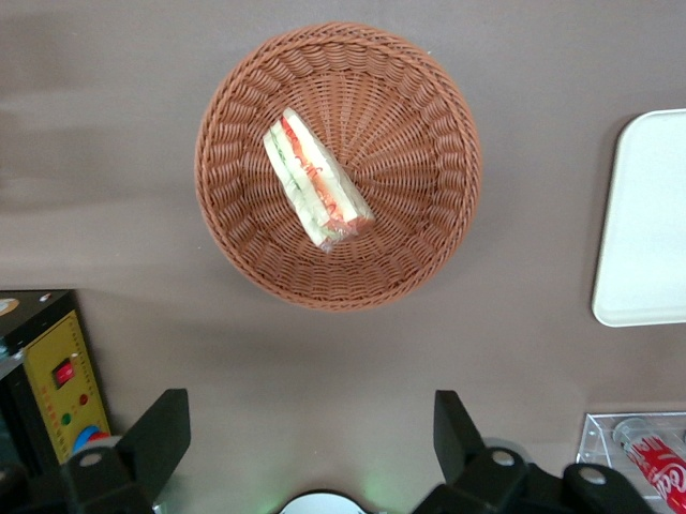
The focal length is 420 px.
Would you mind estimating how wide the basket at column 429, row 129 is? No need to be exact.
29 centimeters.

